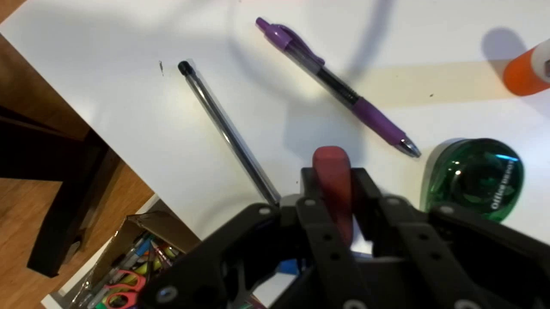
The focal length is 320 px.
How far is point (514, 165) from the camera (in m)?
0.192
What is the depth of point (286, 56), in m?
0.221
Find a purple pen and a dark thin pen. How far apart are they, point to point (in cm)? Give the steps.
Purple pen: pixel (281, 35), depth ≈ 21.2 cm
Dark thin pen: pixel (270, 194), depth ≈ 21.1 cm
Gap in the image plane ≈ 10.7 cm
Depth gap = 21.2 - 21.1 = 0.1 cm
Straight-line distance = √(gap in the image plane² + depth gap²) = √(10.7² + 0.1²) = 10.7 cm
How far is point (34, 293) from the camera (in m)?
0.953
